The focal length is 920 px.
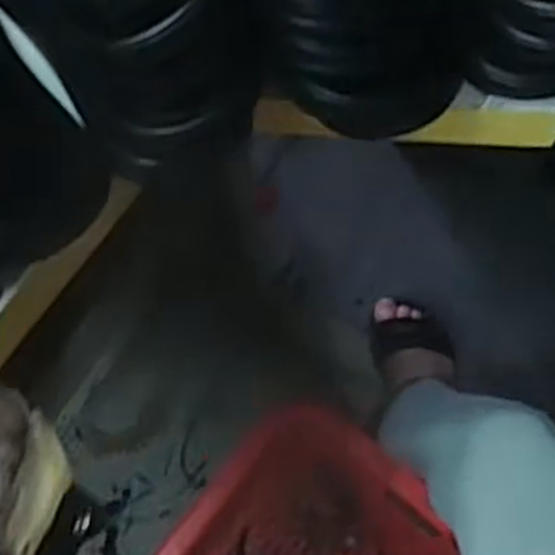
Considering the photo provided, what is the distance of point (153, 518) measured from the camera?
1.149m

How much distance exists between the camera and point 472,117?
1.758ft

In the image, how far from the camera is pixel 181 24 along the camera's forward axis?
44.0 cm

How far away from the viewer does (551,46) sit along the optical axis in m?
0.501

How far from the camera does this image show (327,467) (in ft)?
3.532

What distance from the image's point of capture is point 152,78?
0.463 meters

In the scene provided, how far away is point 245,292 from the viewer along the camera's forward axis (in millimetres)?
1070

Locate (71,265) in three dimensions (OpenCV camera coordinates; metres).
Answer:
(-0.117, -0.008, 0.537)

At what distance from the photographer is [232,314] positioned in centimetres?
107.4

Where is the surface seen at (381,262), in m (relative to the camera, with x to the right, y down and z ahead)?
(0.150, -0.023, 1.319)

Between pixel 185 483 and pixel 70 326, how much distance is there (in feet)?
1.141

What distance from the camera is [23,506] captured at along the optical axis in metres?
0.193

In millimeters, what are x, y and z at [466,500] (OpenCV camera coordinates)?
(132, 153, 654)
